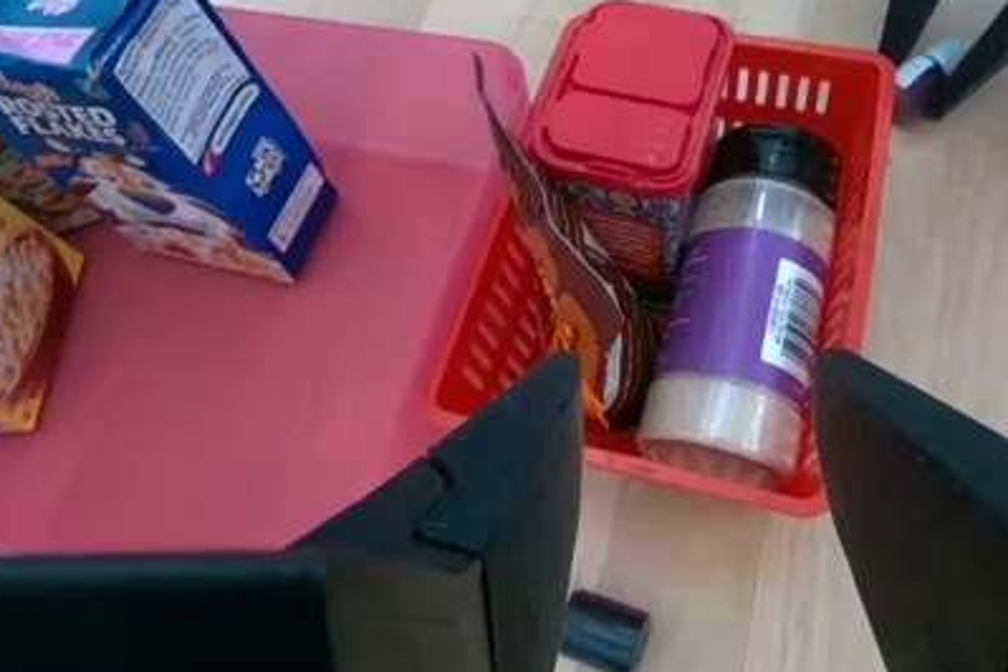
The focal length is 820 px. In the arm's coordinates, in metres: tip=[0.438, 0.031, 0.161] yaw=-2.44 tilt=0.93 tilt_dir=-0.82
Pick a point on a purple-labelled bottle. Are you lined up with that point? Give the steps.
Purple-labelled bottle: pixel (741, 306)
Where the gripper would land if it went straight down: (687, 593)
Gap right in the image ≈ 0.018 m
Gap up in the image ≈ 0.070 m
Image right, in the arm's axes = (cos(yaw), sin(yaw)) = (cos(-2.44), sin(-2.44)) = (-0.764, -0.645)
Image up, in the arm's axes = (-sin(yaw), cos(yaw)) = (0.645, -0.764)
Move = gap right · image right + gap up · image up = 0.018 · (-0.764, -0.645) + 0.070 · (0.645, -0.764) = (0.031, -0.065) m
New position = tip + move = (0.438, 0.031) + (0.031, -0.065) = (0.469, -0.034) m
Distance to move = √(0.031² + (-0.065)²) = 0.072 m
Lined up (within 0.02 m)? 0.072 ≥ 0.02, so no
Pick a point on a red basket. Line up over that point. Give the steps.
Red basket: pixel (812, 104)
Where the gripper would land if it went straight down: (687, 593)
Gap right in the image ≈ 0.050 m
Gap up in the image ≈ 0.149 m
Image right, in the arm's axes = (cos(yaw), sin(yaw)) = (cos(-2.44), sin(-2.44)) = (-0.764, -0.645)
Image up, in the arm's axes = (-sin(yaw), cos(yaw)) = (0.645, -0.764)
Move = gap right · image right + gap up · image up = 0.050 · (-0.764, -0.645) + 0.149 · (0.645, -0.764) = (0.058, -0.146) m
New position = tip + move = (0.438, 0.031) + (0.058, -0.146) = (0.496, -0.115) m
Distance to move = √(0.058² + (-0.146)²) = 0.157 m
Already lined up (within 0.02 m)? 0.157 ≥ 0.02, so no
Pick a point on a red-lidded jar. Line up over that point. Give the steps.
Red-lidded jar: pixel (627, 114)
Where the gripper would land if it went straight down: (687, 593)
Gap right in the image ≈ -0.012 m
Gap up in the image ≈ 0.112 m
Image right, in the arm's axes = (cos(yaw), sin(yaw)) = (cos(-2.44), sin(-2.44)) = (-0.764, -0.645)
Image up, in the arm's axes = (-sin(yaw), cos(yaw)) = (0.645, -0.764)
Move = gap right · image right + gap up · image up = -0.012 · (-0.764, -0.645) + 0.112 · (0.645, -0.764) = (0.081, -0.078) m
New position = tip + move = (0.438, 0.031) + (0.081, -0.078) = (0.519, -0.047) m
Distance to move = √(0.081² + (-0.078)²) = 0.112 m
Already lined up (within 0.02 m)? 0.112 ≥ 0.02, so no
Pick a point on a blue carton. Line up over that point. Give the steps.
Blue carton: pixel (132, 87)
Where the gripper would land if it went straight down: (687, 593)
Gap right in the image ≈ -0.146 m
Gap up in the image ≈ 0.111 m
Image right, in the arm's axes = (cos(yaw), sin(yaw)) = (cos(-2.44), sin(-2.44)) = (-0.764, -0.645)
Image up, in the arm's axes = (-sin(yaw), cos(yaw)) = (0.645, -0.764)
Move = gap right · image right + gap up · image up = -0.146 · (-0.764, -0.645) + 0.111 · (0.645, -0.764) = (0.183, 0.009) m
New position = tip + move = (0.438, 0.031) + (0.183, 0.009) = (0.621, 0.040) m
Distance to move = √(0.183² + 0.009²) = 0.183 m
Already lined up (within 0.02 m)? 0.183 ≥ 0.02, so no
